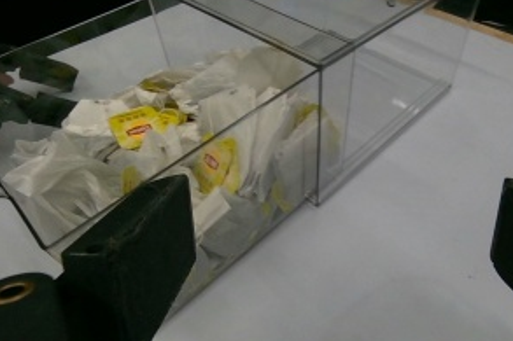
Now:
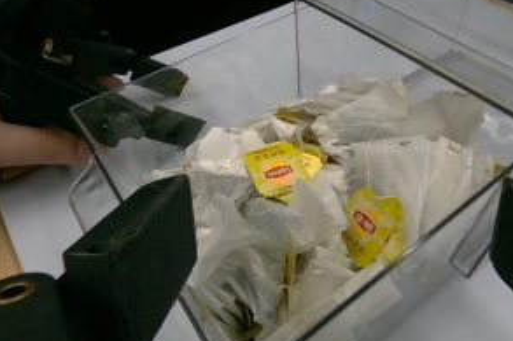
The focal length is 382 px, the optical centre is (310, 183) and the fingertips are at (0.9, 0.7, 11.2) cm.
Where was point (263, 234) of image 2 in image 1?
[104, 165]
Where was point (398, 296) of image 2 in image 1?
[227, 207]
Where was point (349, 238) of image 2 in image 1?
[202, 177]
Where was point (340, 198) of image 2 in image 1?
[189, 144]
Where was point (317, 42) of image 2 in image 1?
[184, 29]
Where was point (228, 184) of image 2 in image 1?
[91, 141]
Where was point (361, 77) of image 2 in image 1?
[218, 52]
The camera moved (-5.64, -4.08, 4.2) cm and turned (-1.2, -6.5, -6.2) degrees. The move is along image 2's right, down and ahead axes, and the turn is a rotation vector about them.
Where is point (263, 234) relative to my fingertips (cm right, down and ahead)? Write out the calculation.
Same point in image 1: (104, 165)
Lens distortion: small
With the camera's turn undone = (104, 165) rotated by (1.2, 6.5, 6.2) degrees = (160, 139)
Parallax in x = 160 - 263 = -103 px
Pixels from centre = 160 - 310 = -150 px
Depth = (focal length * move right - pixels from centre * move ahead) / parallax = (382 * (-5.64) - (-150) * 4.2) / (-103) = (-2154.48 - (-630)) / (-103) = -1524.48 / (-103) = 14.8 cm
Right of the camera = (x - centre x) * depth / focal length = (263 - 310) * 14.8 / 382 = -1.8 cm
Down from the camera = (y - centre y) * depth / focal length = (234 - 183) * 14.8 / 382 = 2.0 cm
Offset = (right, down, depth) - fingertips = (-1.8, 2.0, 14.8) - (0.9, 0.7, 11.2) = (-2.7, 1.3, 3.6) cm
Between the fingers? no
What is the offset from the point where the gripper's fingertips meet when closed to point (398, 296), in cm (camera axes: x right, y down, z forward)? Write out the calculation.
Same point in image 1: (227, 207)
Lens distortion: small
With the camera's turn undone = (227, 207) rotated by (1.2, 6.5, 6.2) degrees = (270, 192)
Parallax in x = 270 - 398 = -128 px
Pixels from centre = 270 - 310 = -40 px
Depth = (focal length * move right - pixels from centre * move ahead) / parallax = (382 * (-5.64) - (-40) * 4.2) / (-128) = (-2154.48 - (-168)) / (-128) = -1986.48 / (-128) = 15.5 cm
Right of the camera = (x - centre x) * depth / focal length = (398 - 310) * 15.5 / 382 = 3.6 cm
Down from the camera = (y - centre y) * depth / focal length = (296 - 183) * 15.5 / 382 = 4.6 cm
Offset = (right, down, depth) - fingertips = (3.6, 4.6, 15.5) - (0.9, 0.7, 11.2) = (2.7, 3.9, 4.3) cm
Between the fingers? no
